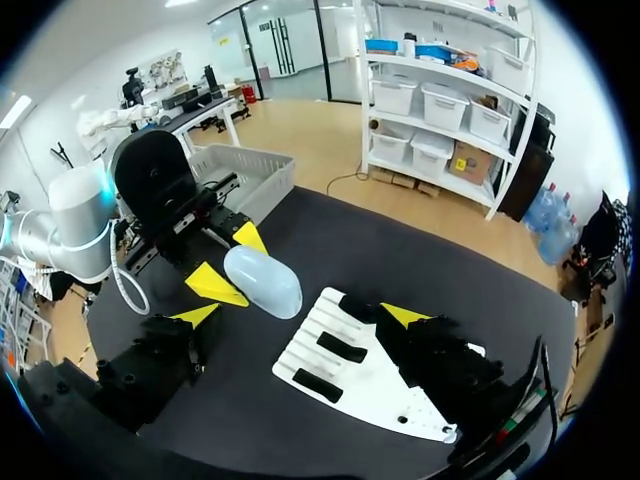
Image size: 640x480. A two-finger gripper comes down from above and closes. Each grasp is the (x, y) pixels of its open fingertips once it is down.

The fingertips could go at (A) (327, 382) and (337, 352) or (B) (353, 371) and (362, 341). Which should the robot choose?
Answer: B

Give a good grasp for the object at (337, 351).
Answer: [[333, 362], [348, 336]]

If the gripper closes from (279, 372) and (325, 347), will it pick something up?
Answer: No

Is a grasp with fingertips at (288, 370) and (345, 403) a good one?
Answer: Yes

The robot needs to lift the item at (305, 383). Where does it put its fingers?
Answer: [[310, 397], [326, 371]]

